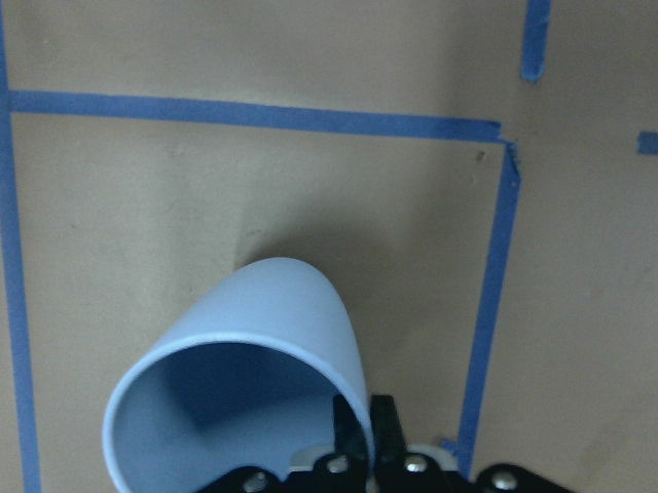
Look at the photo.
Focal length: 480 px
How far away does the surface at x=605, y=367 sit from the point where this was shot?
9.7 in
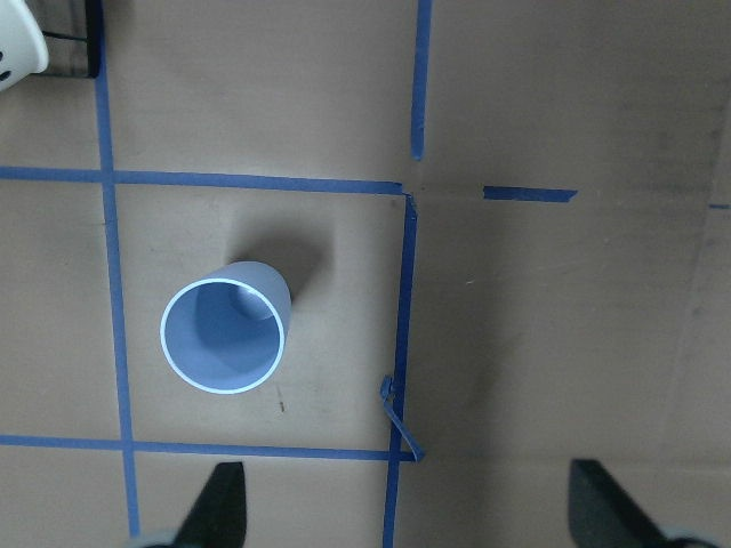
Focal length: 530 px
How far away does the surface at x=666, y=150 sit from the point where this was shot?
16.1 in
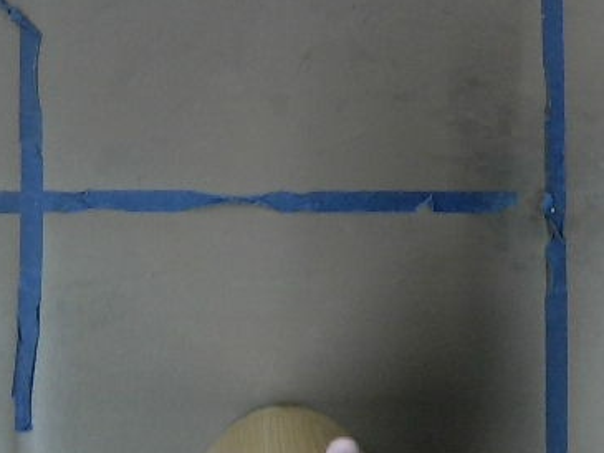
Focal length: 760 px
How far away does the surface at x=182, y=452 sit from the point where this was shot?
13.4 in
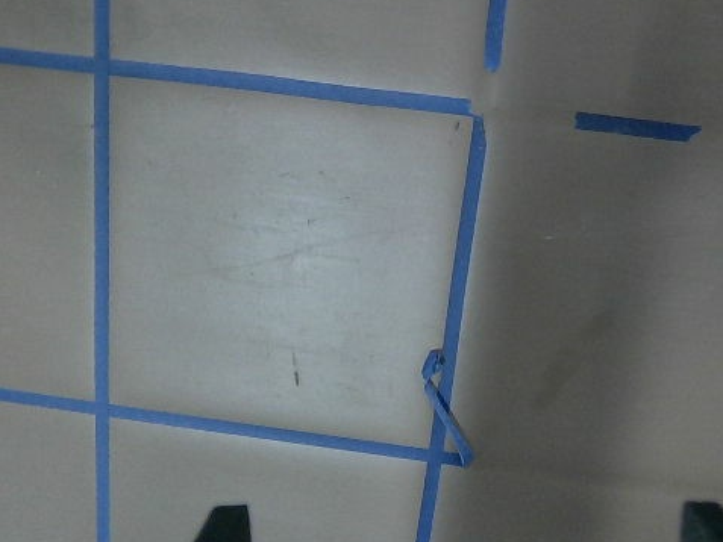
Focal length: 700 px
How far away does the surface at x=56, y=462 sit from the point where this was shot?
21.2 in
